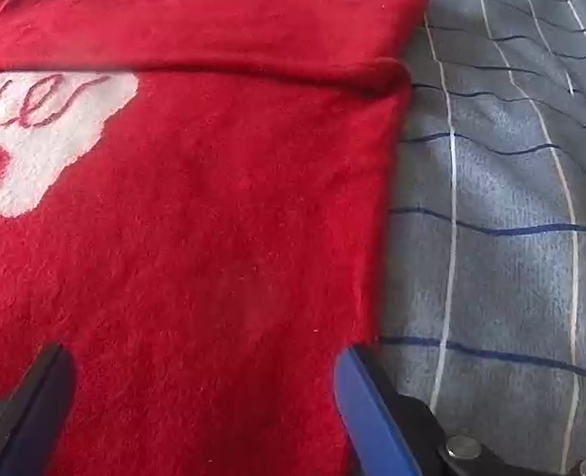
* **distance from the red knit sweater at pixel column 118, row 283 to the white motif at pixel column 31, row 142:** 10.0cm.
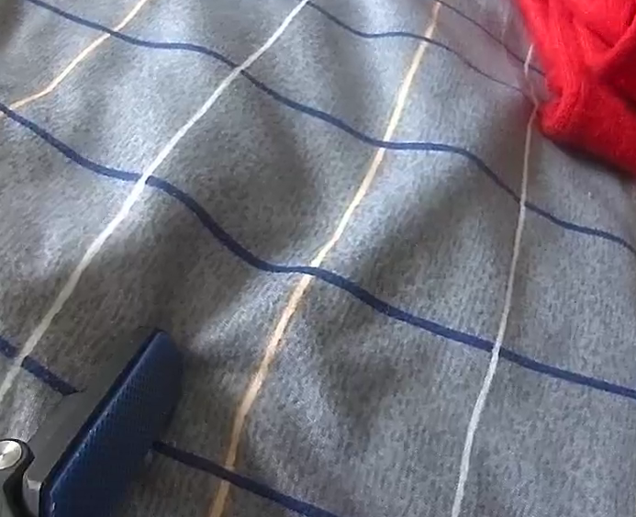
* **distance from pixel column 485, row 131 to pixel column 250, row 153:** 7.3cm.
